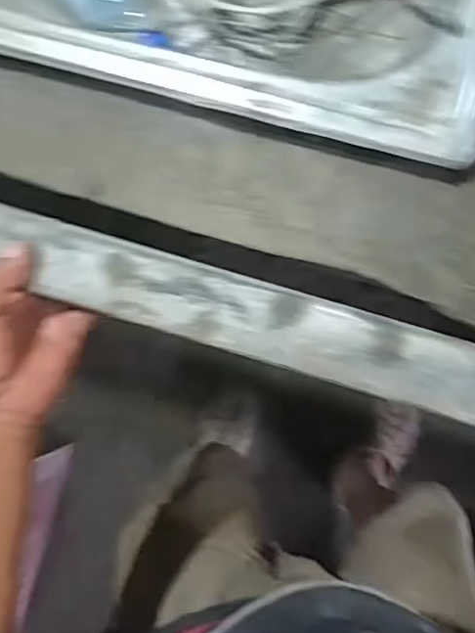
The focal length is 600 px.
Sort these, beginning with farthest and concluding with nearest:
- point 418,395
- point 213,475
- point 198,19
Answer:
point 213,475
point 198,19
point 418,395

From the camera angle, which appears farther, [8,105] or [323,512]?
[323,512]

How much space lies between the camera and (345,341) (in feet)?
1.366

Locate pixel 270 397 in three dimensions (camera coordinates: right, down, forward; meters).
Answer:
(0.079, 0.167, 1.374)

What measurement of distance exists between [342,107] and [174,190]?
0.143 m

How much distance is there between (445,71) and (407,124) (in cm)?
4.5

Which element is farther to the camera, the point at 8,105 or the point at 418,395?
the point at 8,105

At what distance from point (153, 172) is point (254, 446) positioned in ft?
3.314

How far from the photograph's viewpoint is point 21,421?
432 millimetres

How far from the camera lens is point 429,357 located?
405 mm

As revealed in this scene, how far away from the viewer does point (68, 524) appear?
151.6cm

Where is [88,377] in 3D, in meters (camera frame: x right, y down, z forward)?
(-0.345, 0.129, 1.507)

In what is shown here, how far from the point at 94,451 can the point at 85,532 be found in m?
0.174

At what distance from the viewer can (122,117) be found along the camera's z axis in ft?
1.517

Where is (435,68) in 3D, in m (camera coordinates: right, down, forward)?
(0.138, -0.172, 0.387)

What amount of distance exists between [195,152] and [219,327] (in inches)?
5.40

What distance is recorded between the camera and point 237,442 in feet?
4.557

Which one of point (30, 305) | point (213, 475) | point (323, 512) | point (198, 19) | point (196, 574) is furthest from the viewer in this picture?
point (323, 512)

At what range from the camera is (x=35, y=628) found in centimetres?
149.1

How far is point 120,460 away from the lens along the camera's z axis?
1.492 metres

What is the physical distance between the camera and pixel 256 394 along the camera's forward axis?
1384 mm

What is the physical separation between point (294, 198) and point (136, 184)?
125mm

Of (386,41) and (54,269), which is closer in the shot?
(54,269)
